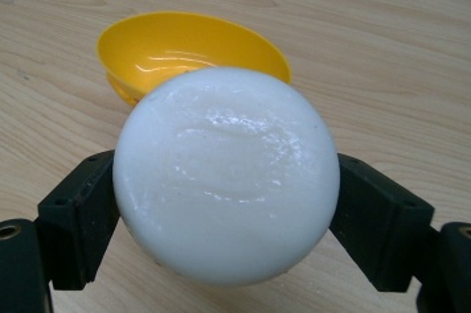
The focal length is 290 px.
Considering only the image's vertical axis, the way the yellow dish at pixel (158,45) lies from the round white soap is up.
toward the yellow dish at pixel (158,45), the camera-relative depth direction for the round white soap: farther
